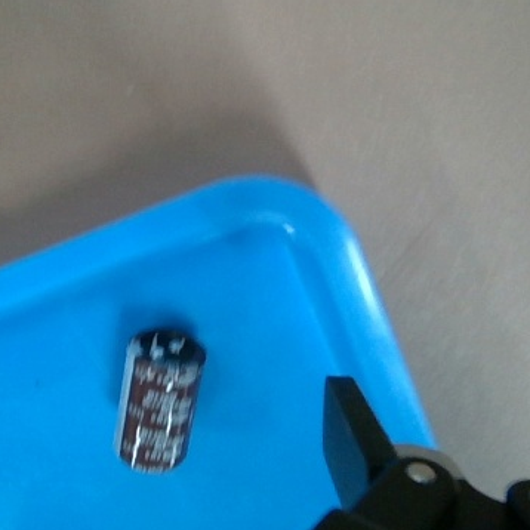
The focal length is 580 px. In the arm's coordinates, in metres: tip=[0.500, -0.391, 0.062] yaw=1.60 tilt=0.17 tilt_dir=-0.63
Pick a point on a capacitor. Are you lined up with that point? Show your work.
Capacitor: at (162, 401)
Spot straight below the gripper: (181, 312)
Offset right in the image ≈ -0.005 m
Offset up in the image ≈ -0.023 m
Image right, in the arm's axes = (cos(yaw), sin(yaw)) = (cos(1.60), sin(1.60)) = (-0.029, 1.000)
Image up, in the arm's axes = (-sin(yaw), cos(yaw)) = (-1.000, -0.029)
Move = offset right × image right + offset up × image up = -0.005 × (-0.029, 1.000) + (-0.023) × (-1.000, -0.029) = (0.023, -0.004) m
Target = tip + move = (0.500, -0.391) + (0.023, -0.004) = (0.523, -0.395) m
Length of the move = √(0.023² + (-0.004)²) = 0.023 m
Lined up (within 0.02 m)? 0.023 ≥ 0.02, so no
